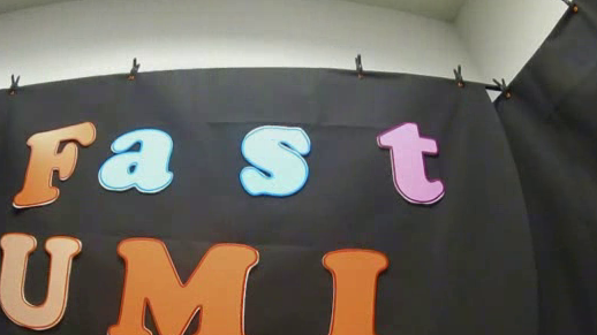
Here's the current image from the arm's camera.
**Question:** What is the depth value of pixel (319, 200)?
**Answer:** It's roughly 0.968 m from the lens.

**Question:** What is the depth value of pixel (44, 13)?
**Answer:** It's roughly 2.078 m from the lens.

**Question:** What is the depth value of pixel (370, 83)?
**Answer:** It's roughly 1.284 m from the lens.

